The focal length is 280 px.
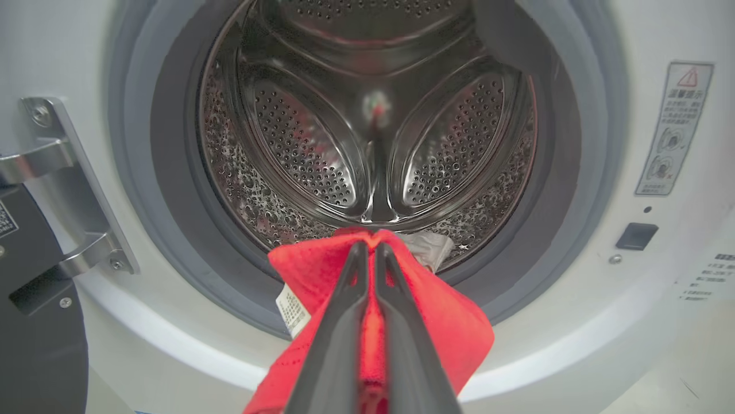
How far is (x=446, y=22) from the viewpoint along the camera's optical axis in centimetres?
41.4

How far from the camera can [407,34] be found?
427mm

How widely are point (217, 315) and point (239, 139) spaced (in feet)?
1.185

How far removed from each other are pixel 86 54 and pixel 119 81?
0.021 meters

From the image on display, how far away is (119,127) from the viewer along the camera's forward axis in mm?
167

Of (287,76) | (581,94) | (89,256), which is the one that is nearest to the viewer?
(581,94)

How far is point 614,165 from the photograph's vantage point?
15.4 cm

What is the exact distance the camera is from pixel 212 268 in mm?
231

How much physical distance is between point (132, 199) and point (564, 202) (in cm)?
29.9

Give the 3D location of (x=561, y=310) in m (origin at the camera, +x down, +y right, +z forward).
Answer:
(0.067, 0.148, 0.210)

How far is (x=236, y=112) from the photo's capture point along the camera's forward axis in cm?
49.6

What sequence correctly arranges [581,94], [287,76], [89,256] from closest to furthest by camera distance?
[581,94] → [89,256] → [287,76]

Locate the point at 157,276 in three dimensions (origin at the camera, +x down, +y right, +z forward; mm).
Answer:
(46, -181, 234)

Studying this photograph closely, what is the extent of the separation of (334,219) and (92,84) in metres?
0.476

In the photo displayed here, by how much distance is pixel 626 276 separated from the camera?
18.7 cm

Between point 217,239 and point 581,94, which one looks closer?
point 581,94

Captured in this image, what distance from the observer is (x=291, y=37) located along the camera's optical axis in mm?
437

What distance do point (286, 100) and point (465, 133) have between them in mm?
334

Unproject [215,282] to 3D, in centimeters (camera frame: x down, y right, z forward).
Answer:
(5.2, -13.1, 23.8)

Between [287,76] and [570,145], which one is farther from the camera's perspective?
[287,76]

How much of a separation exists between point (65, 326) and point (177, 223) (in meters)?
0.106

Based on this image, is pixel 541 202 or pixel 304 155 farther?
pixel 304 155

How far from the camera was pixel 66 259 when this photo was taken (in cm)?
18.8
